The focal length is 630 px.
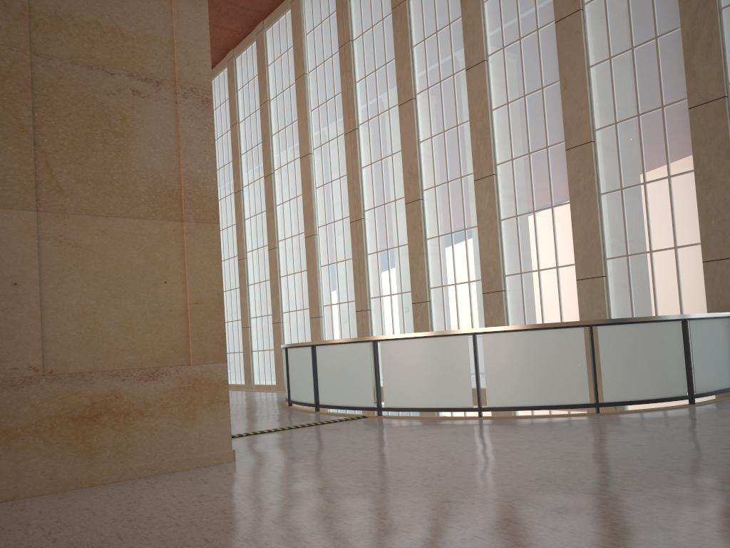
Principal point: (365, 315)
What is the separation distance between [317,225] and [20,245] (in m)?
19.4

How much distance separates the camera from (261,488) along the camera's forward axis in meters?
7.27

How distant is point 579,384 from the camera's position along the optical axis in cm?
1190

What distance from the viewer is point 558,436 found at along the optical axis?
31.5 ft

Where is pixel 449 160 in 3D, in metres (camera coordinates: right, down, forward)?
(2.75, -5.05, 20.55)

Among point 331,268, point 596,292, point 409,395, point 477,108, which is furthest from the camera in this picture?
point 331,268

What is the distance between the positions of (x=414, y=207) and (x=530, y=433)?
12979 millimetres

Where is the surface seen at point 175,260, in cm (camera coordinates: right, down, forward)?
(-271, -78, 901)

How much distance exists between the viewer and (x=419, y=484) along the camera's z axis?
695cm

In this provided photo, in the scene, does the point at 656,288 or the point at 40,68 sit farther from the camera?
the point at 656,288

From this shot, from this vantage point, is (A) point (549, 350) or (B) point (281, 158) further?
(B) point (281, 158)

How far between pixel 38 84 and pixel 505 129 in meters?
13.7

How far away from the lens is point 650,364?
12.0 meters

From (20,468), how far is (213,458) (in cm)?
246

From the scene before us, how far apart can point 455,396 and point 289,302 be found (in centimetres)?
1715

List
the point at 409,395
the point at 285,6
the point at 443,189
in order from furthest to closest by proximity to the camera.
1. the point at 285,6
2. the point at 443,189
3. the point at 409,395

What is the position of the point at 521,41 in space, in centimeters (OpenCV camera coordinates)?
(450, -786, 1814)

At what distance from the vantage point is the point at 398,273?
74.5ft

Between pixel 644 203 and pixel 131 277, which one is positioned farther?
pixel 644 203

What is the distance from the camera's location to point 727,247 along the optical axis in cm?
1371

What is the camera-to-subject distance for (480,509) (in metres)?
5.76

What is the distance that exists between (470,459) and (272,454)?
3.13 meters

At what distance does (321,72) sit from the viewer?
2636 cm
